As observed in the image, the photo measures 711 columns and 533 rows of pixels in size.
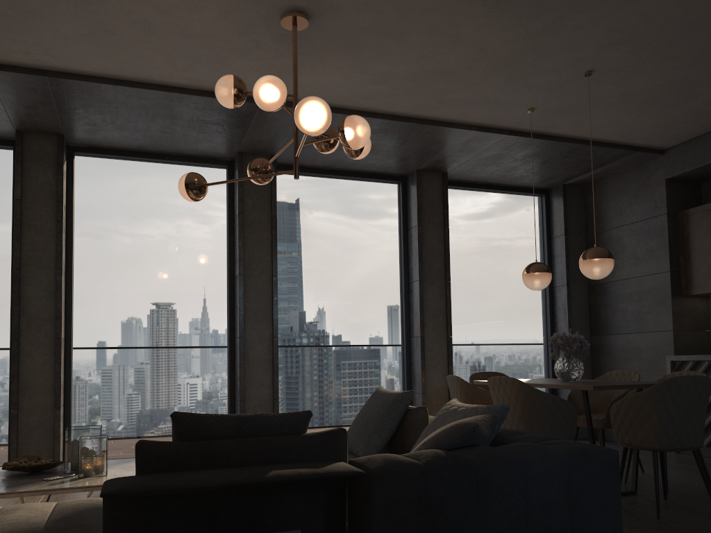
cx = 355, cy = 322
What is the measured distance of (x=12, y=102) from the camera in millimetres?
4750

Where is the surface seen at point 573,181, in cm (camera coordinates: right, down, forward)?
(254, -165, 717)

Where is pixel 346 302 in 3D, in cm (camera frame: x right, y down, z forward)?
(-9, -21, 655)

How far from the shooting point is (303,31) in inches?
154

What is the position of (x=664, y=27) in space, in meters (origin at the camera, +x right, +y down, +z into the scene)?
(1.98, -1.89, 3.93)

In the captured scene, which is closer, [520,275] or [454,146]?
[454,146]

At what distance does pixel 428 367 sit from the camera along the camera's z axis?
6.53 m

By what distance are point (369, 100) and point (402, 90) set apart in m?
0.31

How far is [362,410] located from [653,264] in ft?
13.6

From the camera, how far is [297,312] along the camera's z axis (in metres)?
6.36

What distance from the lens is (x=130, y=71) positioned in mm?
4395

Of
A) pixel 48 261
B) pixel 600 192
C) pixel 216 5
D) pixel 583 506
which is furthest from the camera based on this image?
pixel 600 192

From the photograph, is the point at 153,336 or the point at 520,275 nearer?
the point at 153,336

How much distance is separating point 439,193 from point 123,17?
12.6 feet

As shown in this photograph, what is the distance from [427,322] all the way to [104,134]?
11.8ft

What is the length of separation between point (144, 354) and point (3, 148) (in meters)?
2.22

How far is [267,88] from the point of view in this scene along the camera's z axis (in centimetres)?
328

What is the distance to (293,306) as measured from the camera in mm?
6348

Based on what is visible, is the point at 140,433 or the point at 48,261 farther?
the point at 140,433

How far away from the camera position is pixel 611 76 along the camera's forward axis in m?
4.61

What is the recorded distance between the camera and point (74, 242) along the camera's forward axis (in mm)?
5678

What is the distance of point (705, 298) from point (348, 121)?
4762 mm

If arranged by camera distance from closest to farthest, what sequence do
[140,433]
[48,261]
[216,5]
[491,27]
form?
[216,5] < [491,27] < [48,261] < [140,433]
